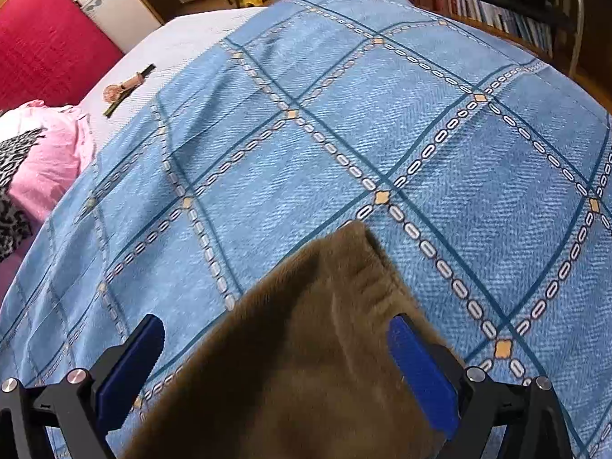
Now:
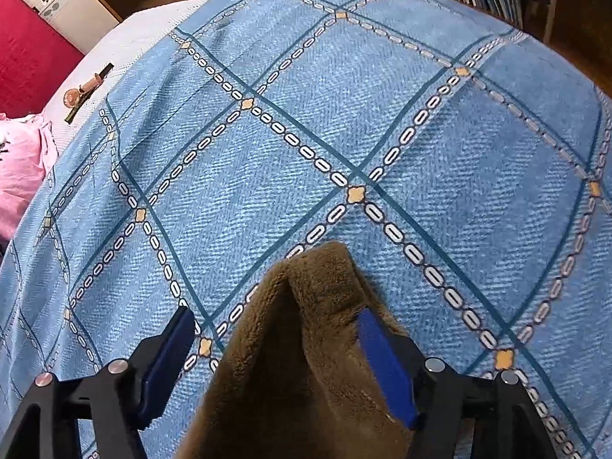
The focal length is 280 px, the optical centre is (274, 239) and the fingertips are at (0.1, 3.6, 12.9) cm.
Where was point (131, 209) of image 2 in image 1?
[178, 196]
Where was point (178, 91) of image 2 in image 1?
[229, 97]
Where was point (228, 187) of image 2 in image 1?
[271, 184]
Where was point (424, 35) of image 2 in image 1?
[450, 64]
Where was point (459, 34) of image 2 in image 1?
[482, 64]
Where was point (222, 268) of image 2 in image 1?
[261, 252]
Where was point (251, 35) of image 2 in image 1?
[297, 52]
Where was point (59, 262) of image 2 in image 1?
[99, 240]
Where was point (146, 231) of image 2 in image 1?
[192, 217]
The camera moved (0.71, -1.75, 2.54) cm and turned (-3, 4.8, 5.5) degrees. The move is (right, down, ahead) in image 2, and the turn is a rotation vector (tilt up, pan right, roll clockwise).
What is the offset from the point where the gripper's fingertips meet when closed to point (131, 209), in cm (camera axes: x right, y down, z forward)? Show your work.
Same point in image 1: (178, 196)
Lens distortion: too large to triangulate
Depth by eye: about 21.6 cm
Right of the camera: about -12.3 cm
Down from the camera: about -2.6 cm
From the fingertips = (right, down, depth) - fingertips = (-12.3, -2.6, 21.6) - (0.1, 3.6, 12.9) = (-12.4, -6.2, 8.7) cm
Between the fingers? no
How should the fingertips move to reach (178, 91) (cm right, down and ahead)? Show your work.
Same point in image 1: (229, 97)
Lens distortion: too large to triangulate
Depth by eye: about 22.8 cm
Right of the camera: about -9.1 cm
Down from the camera: about -14.1 cm
From the fingertips = (right, down, depth) - fingertips = (-9.1, -14.1, 22.8) - (0.1, 3.6, 12.9) = (-9.2, -17.7, 9.9) cm
Between the fingers? no
